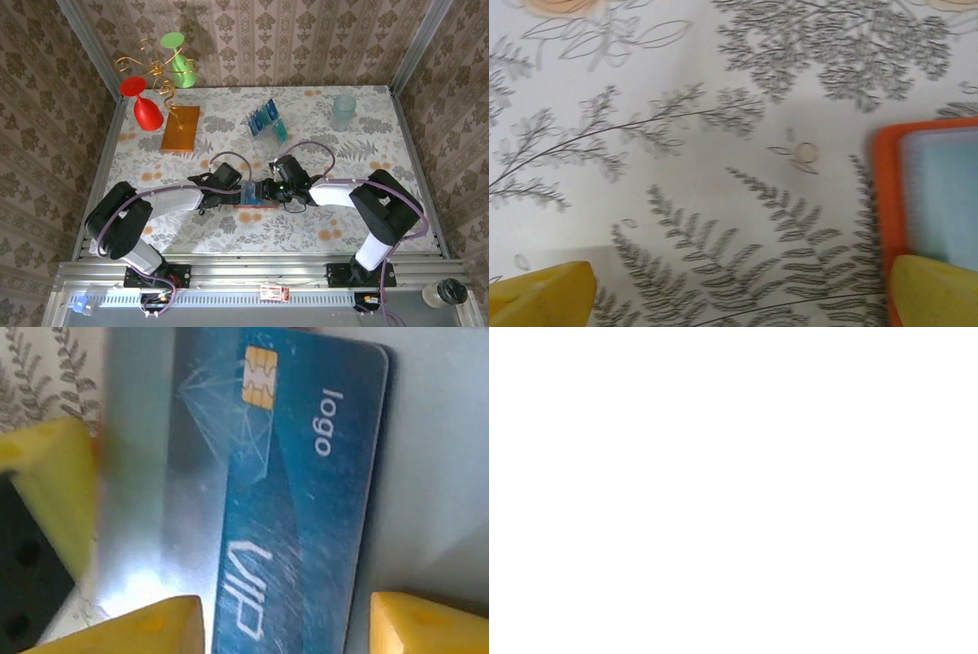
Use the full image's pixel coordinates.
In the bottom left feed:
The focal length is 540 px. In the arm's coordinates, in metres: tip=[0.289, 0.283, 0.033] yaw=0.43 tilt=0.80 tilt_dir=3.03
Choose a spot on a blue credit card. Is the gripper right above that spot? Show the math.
Blue credit card: at (291, 485)
Spot straight below the gripper: (330, 598)
Error right in the picture ≈ -0.009 m
Error up in the picture ≈ 0.022 m
Picture right, in the arm's axes = (cos(yaw), sin(yaw)) = (cos(0.43), sin(0.43)) = (0.909, 0.417)
Picture up, in the arm's axes = (-sin(yaw), cos(yaw)) = (-0.417, 0.909)
Move = error right * picture right + error up * picture up = -0.009 * (0.909, 0.417) + 0.022 * (-0.417, 0.909) = (-0.017, 0.016) m
New position = tip + move = (0.289, 0.283) + (-0.017, 0.016) = (0.272, 0.299) m
Length of the move = sqrt((-0.017)^2 + 0.016^2) = 0.023 m
Lined up (within 0.02 m)? 0.023 >= 0.02, so no
